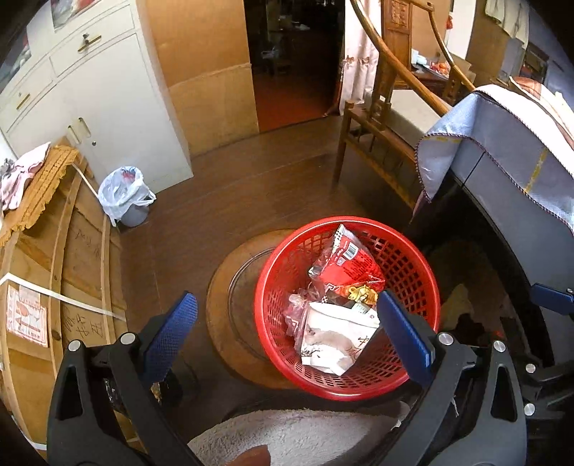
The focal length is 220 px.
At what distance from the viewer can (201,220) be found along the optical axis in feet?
3.163

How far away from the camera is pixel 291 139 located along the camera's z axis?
132.3cm

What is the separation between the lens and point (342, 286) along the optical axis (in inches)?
10.62

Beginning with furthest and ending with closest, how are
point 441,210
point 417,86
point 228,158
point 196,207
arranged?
point 228,158
point 196,207
point 417,86
point 441,210

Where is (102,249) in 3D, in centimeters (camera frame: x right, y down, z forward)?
(-78.0, 7.9, 68.8)

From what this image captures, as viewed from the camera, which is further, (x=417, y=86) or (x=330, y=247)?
(x=417, y=86)

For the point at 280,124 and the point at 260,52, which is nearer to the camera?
the point at 280,124

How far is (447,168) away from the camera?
0.194 metres

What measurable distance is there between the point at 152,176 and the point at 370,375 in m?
1.216

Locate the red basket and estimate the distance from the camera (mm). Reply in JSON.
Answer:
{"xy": [424, 273], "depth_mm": 227}

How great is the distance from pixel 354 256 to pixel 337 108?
1723 millimetres

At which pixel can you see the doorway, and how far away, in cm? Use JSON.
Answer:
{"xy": [290, 60], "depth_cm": 248.6}

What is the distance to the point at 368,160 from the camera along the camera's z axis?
2.499ft

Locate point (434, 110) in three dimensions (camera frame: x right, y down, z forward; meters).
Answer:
(0.377, -0.308, 0.410)

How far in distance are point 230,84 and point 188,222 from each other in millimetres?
886

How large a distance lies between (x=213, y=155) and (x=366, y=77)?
1348mm

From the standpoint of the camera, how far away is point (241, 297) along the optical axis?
0.395 meters

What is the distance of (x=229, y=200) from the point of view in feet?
3.382

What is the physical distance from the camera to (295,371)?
0.176 m
